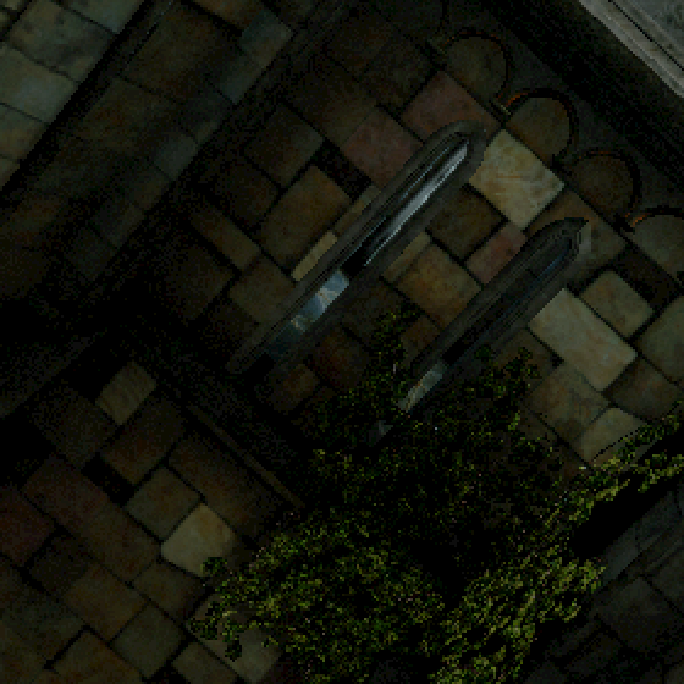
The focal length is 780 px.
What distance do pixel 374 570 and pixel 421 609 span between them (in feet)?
1.39

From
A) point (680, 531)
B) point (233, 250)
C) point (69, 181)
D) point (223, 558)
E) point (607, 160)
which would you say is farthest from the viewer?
point (223, 558)

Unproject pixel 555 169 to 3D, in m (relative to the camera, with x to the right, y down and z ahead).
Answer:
(1.42, -1.15, 4.93)

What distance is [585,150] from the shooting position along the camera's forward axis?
475cm

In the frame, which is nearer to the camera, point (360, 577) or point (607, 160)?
point (607, 160)

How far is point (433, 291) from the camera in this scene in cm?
542

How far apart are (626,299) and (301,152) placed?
2438mm

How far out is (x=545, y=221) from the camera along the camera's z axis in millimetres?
5050

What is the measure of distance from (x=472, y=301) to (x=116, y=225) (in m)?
2.40

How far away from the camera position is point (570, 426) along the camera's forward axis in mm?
5453

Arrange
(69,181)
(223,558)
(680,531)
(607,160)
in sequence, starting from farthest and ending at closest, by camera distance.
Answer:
(223,558) → (69,181) → (607,160) → (680,531)

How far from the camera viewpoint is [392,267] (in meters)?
5.45

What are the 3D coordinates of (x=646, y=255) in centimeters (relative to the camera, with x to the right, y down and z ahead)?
(203, -58, 493)

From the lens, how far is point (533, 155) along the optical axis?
4937 millimetres

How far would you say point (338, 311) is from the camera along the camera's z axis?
5.62 meters

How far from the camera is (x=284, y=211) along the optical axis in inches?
218

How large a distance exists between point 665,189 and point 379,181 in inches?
75.5

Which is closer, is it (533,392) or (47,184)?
(47,184)

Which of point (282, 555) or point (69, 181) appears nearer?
point (69, 181)

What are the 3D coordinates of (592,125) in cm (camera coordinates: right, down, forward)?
(161, -140, 471)

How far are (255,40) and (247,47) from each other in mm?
66

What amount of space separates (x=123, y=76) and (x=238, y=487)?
304cm

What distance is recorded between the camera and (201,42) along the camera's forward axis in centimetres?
472
